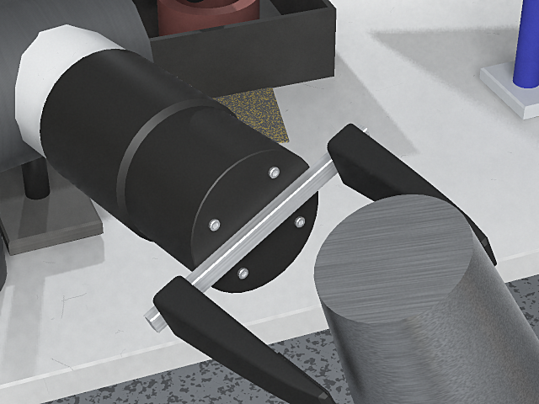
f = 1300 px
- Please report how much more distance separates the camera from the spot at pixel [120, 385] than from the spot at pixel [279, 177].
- 4.5 ft.
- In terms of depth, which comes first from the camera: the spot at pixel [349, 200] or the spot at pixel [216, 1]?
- The spot at pixel [349, 200] sits closer.
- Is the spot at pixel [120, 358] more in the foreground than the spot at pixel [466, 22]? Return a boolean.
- True
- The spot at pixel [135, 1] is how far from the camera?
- 4.6 ft from the camera.
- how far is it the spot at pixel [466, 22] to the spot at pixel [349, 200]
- roughly 1.2 ft
